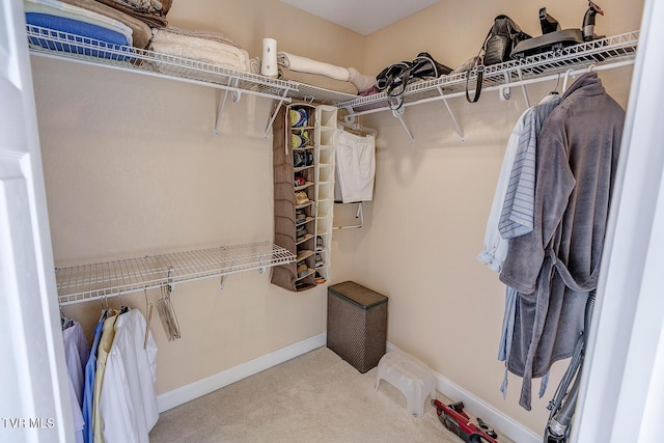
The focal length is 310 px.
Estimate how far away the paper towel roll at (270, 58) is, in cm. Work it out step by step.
Edges: (269, 38), (269, 77)
Actual span ≈ 20.7 cm
Span in the image = 77 - 38 = 39 px
Distance = focal length × actual span / span in the image = 310 × 20.7 / 39 = 164.5 cm
